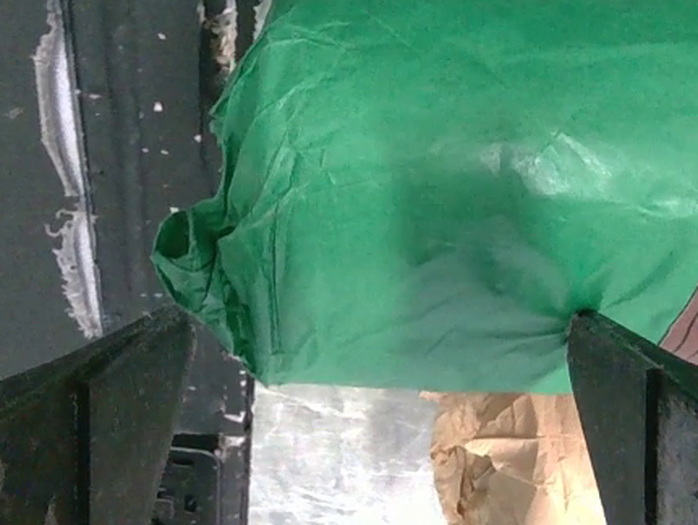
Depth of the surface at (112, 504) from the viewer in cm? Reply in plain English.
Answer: Depth: 11.5 cm.
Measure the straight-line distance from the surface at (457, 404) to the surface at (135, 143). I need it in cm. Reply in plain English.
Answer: About 14.8 cm, straight-line.
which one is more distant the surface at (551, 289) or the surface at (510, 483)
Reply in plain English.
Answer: Looks like the surface at (510, 483).
